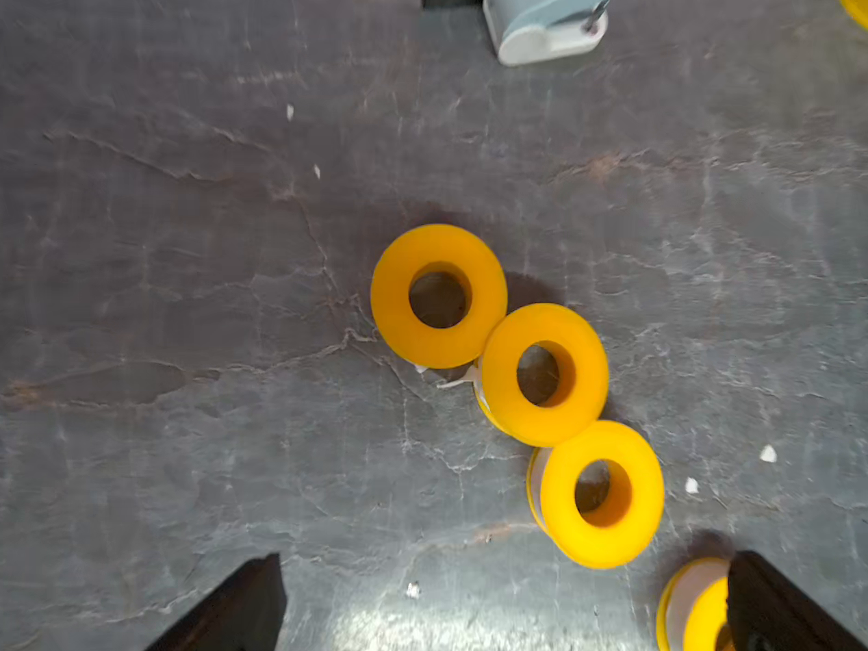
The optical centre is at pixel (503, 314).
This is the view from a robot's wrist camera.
Locate the yellow roll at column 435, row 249 in 3D relative to the camera. Output x, y, z in inches, where the axes are x right, y down, z forward. Answer: [-1.1, -1.0, 7.8]
